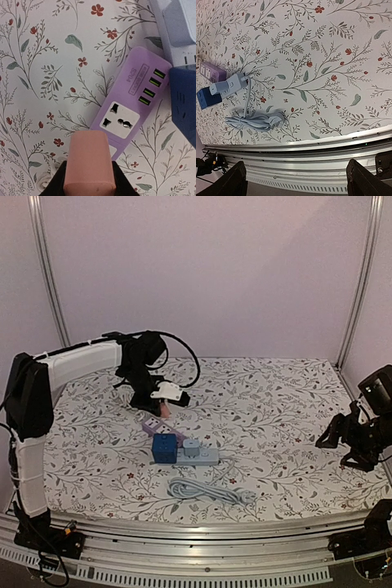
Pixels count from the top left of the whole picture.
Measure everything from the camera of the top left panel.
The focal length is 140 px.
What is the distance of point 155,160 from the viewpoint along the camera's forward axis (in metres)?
0.185

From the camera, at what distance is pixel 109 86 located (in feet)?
0.557

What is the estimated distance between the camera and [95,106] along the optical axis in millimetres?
180

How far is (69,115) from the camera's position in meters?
0.191

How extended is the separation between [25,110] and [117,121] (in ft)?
0.488

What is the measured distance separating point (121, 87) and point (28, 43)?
0.476ft

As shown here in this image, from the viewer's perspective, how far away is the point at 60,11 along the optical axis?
154 millimetres

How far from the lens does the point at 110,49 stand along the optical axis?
0.158 metres

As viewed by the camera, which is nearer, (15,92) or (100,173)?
(100,173)

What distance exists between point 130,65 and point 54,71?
0.101 metres

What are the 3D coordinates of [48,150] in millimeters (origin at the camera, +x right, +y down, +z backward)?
(-84, 90, -216)

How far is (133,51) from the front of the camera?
0.126 m

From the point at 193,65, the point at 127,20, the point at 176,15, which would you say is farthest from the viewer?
the point at 127,20

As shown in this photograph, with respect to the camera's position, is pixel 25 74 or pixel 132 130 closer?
pixel 132 130

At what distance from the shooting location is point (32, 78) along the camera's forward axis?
7.32 inches

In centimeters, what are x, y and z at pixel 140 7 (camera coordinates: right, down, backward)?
(5.2, -10.7, -13.8)

